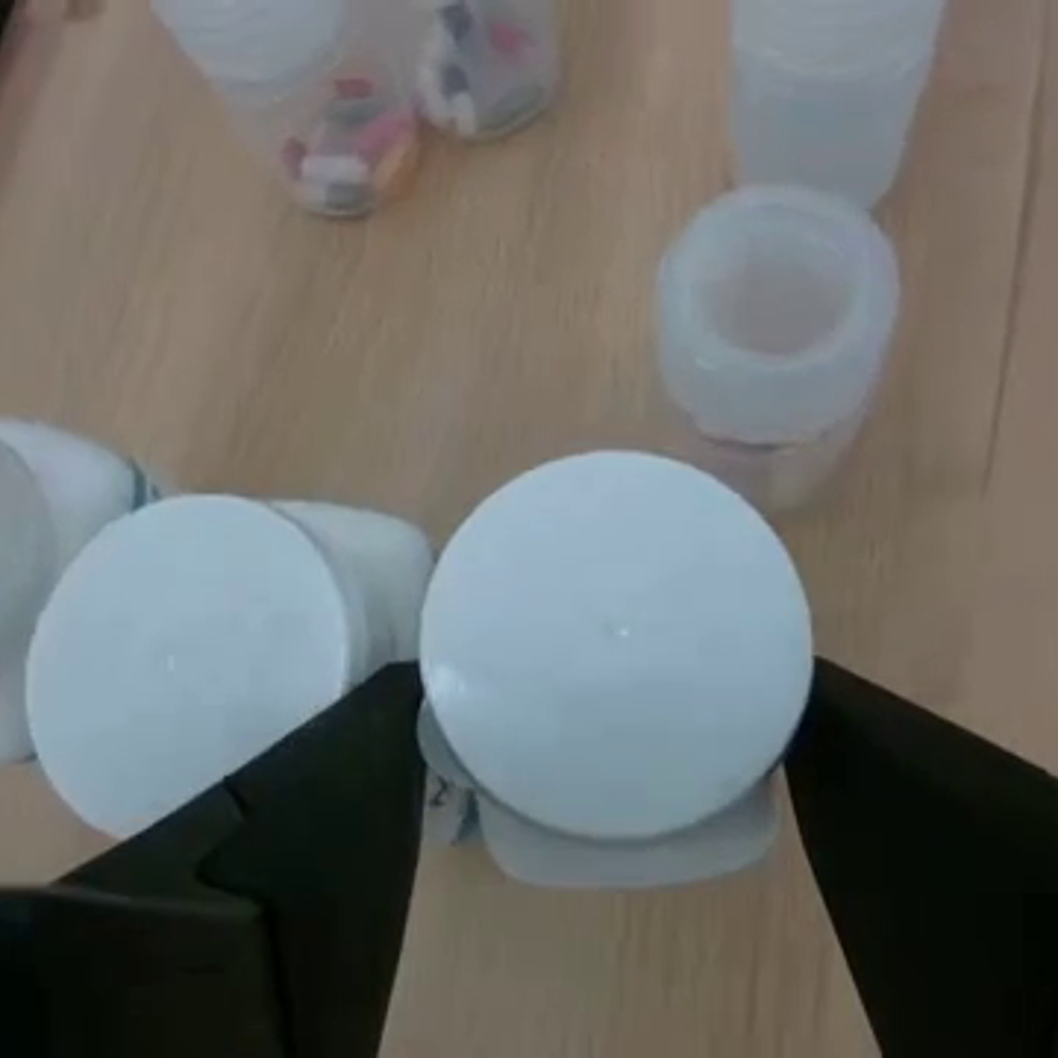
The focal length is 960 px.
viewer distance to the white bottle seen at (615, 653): 10 cm
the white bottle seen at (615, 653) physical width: 4 cm
